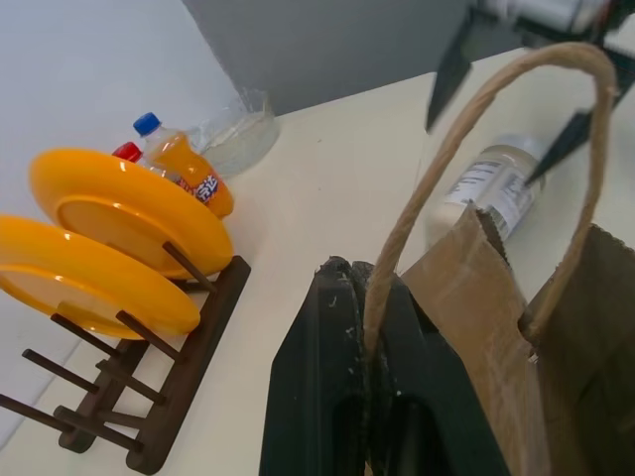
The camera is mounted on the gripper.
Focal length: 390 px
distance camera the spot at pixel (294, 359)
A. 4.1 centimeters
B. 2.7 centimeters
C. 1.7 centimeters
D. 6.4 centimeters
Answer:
D. 6.4 centimeters
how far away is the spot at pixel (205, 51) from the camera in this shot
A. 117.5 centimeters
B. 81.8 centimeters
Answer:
B. 81.8 centimeters
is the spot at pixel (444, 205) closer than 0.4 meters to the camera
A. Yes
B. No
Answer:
A. Yes
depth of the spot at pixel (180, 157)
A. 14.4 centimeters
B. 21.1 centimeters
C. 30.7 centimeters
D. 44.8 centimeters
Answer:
D. 44.8 centimeters
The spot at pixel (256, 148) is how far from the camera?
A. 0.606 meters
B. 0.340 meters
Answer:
A. 0.606 meters
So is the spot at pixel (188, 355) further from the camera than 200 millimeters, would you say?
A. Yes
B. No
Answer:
A. Yes
